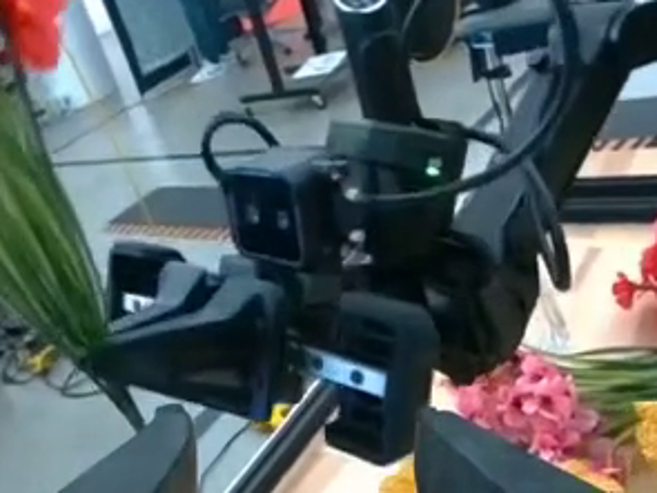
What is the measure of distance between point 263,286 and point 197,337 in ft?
0.12

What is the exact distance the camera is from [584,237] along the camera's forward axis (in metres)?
0.80

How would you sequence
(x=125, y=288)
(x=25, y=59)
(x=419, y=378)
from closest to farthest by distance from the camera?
(x=25, y=59)
(x=419, y=378)
(x=125, y=288)

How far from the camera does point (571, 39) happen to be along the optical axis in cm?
44.7

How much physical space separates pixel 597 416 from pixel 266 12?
16.006 ft

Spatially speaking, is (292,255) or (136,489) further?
(292,255)

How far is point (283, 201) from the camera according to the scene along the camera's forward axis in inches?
12.52

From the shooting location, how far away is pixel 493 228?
42.2cm

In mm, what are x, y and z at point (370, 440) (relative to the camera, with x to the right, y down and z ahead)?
(16, 76, 281)

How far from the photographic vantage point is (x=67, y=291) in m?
0.24

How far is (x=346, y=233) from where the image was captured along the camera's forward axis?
13.03 inches

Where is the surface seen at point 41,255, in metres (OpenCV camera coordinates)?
(-0.096, 0.003, 0.233)

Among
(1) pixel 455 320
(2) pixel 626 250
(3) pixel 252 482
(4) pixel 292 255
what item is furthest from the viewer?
(2) pixel 626 250

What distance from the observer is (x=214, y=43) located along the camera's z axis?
5.62 meters

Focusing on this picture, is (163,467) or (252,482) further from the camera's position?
(252,482)

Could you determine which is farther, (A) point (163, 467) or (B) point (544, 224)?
(B) point (544, 224)

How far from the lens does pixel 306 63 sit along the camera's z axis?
5140 mm

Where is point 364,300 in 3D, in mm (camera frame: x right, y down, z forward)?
(13, 21, 285)

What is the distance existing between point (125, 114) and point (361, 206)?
588.9 cm

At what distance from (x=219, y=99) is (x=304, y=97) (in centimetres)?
87.6

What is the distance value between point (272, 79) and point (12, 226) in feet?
16.04

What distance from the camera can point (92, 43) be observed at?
19.340 ft

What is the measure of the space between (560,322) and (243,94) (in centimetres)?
489.0
